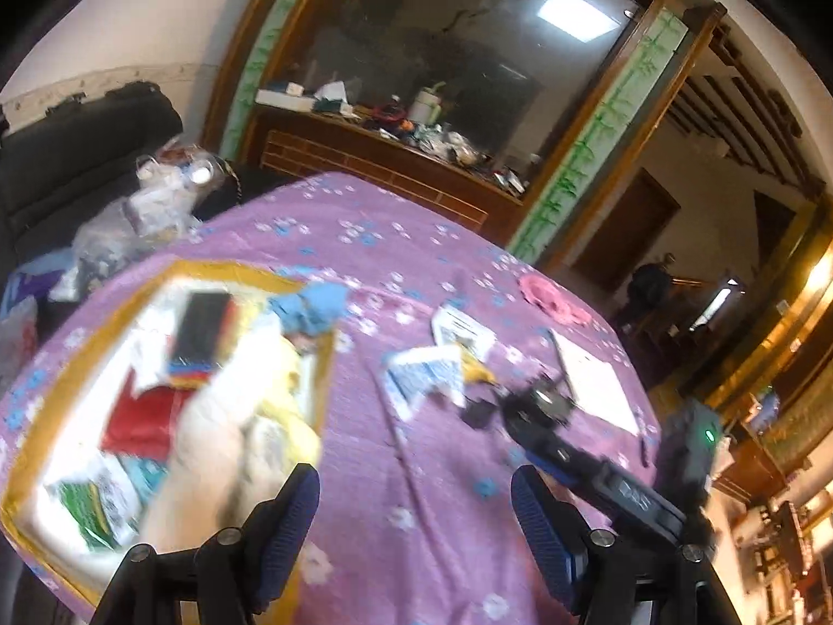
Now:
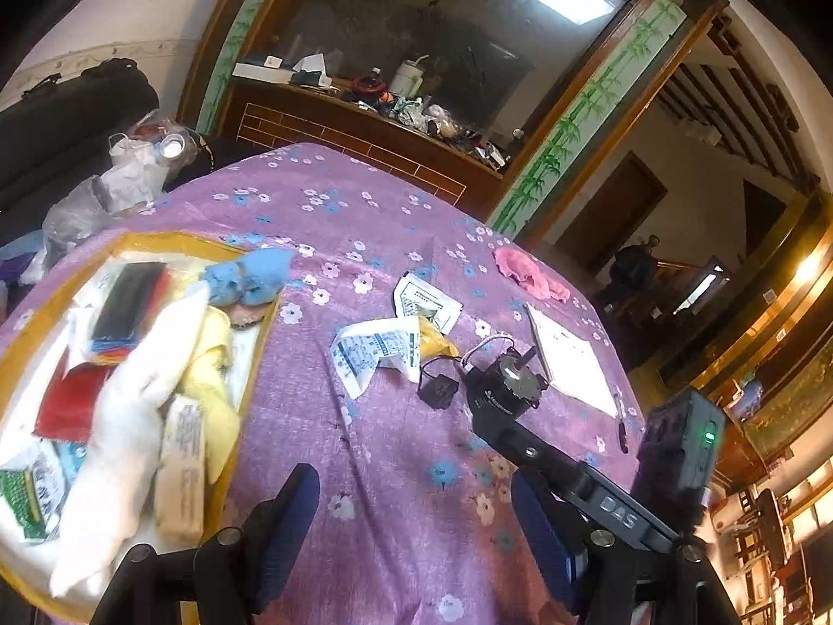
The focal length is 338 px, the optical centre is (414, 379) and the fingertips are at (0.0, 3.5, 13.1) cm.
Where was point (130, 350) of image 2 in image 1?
[210, 374]
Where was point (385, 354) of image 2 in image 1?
[434, 381]
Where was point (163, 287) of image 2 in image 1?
[231, 316]
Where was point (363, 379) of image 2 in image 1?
[413, 403]
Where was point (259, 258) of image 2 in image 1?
[320, 292]
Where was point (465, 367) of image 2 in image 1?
[501, 392]
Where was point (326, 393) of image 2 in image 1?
[379, 416]
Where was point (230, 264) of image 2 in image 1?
[292, 297]
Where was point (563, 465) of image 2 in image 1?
[587, 461]
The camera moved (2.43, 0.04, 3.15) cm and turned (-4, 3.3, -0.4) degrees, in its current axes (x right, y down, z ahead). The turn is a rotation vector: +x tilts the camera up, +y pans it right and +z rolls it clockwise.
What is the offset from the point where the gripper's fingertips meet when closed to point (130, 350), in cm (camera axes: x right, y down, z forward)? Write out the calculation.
In image 1: (210, 374)
Lens distortion: too large to triangulate
Depth by eye ≈ 14.1 cm
Right of the camera ≈ -16.1 cm
Down from the camera ≈ -1.7 cm
Offset = (right, down, depth) - fingertips = (-16.1, -1.7, 14.1) - (0.0, 3.5, 13.1) = (-16.1, -5.2, 1.0) cm
Is that point where the fingertips would close? no
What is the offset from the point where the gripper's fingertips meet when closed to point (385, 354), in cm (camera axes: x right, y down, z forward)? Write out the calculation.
In image 1: (434, 381)
Lens distortion: small
Corrected for the turn = (434, 381) rotated by (4, -3.3, 0.4) degrees = (415, 357)
Disparity in x = 415 - 385 = 30 px
Pixels from centre = 415 - 414 = 1 px
Depth = (focal length * move right - pixels from centre * move ahead) / disparity = (338 * 2.43 - 1 * 3.15) / 30 = (821.34 - 3.15) / 30 = 818.19 / 30 = 27.3 cm
Right of the camera = (x - centre x) * depth / focal length = (385 - 414) * 27.3 / 338 = -2.3 cm
Down from the camera = (y - centre y) * depth / focal length = (354 - 379) * 27.3 / 338 = -2.0 cm
Offset = (right, down, depth) - fingertips = (-2.3, -2.0, 27.3) - (0.0, 3.5, 13.1) = (-2.3, -5.5, 14.2) cm
Is that point where the fingertips would close? no
